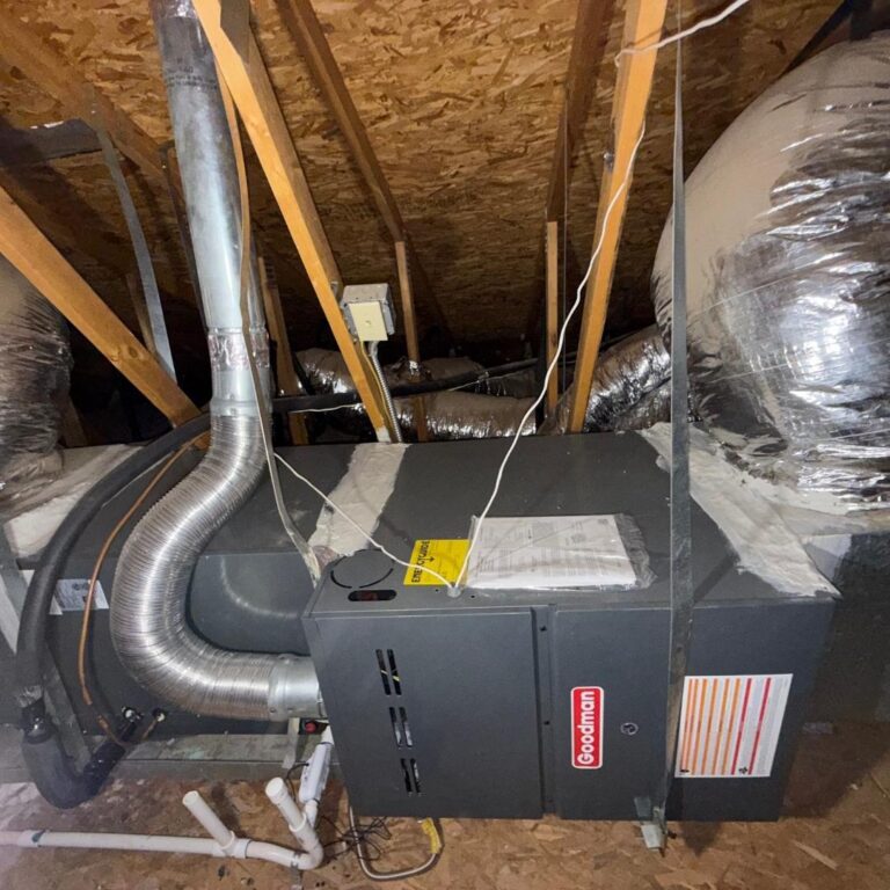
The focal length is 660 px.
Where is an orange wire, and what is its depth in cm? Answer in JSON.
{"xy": [94, 582], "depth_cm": 117.7}
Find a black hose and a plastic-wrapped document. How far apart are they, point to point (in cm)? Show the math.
Black hose: at (48, 575), depth ≈ 114.9 cm
Plastic-wrapped document: at (555, 553), depth ≈ 100.8 cm
Gap in the image plane ≈ 85.7 cm
Depth gap = 114.9 - 100.8 = 14.1 cm
Straight-line distance = √(gap in the image plane² + depth gap²) = √(85.7² + 14.1²) = 86.9 cm
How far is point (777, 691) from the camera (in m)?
0.955
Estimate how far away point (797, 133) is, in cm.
97.9
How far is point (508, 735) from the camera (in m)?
1.032
